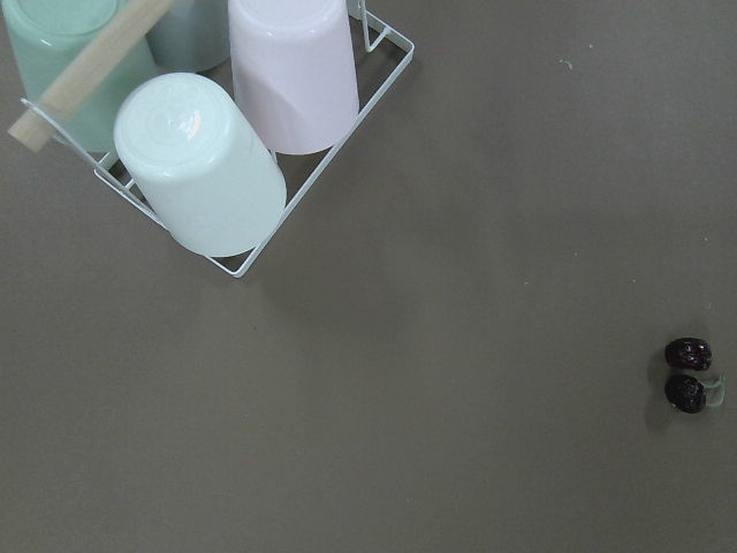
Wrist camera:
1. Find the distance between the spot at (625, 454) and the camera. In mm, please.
386
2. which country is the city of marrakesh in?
marrakesh is in morocco.
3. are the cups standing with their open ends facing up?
no, they're turned upside down.
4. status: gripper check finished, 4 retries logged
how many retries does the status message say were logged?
it says 4 retries were logged.
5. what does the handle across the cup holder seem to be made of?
light-colored wood
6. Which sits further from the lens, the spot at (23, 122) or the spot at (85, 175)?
spot at (85, 175)
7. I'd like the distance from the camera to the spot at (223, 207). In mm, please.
268
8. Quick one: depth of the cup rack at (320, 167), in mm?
405
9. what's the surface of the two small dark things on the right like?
they look wrinkled and a bit shiny.
